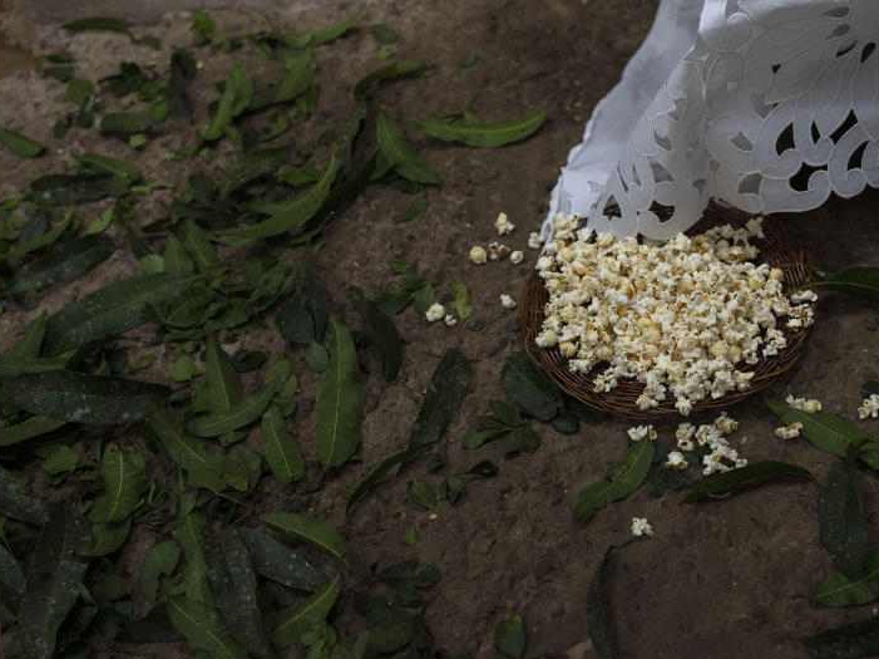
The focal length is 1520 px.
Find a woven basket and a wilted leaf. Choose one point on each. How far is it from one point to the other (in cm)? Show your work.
Woven basket: at (633, 389), depth ≈ 148.4 cm
Wilted leaf: at (52, 586), depth ≈ 144.5 cm
Offset in the image plane ≈ 58.6 cm
Depth offset = 148.4 − 144.5 = 3.9 cm
Straight-line distance = √(offset in the image plane² + depth offset²) = √(58.6² + 3.9²) = 58.7 cm
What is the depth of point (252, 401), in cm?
154.9
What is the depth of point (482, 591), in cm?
141.8
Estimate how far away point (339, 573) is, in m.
1.41
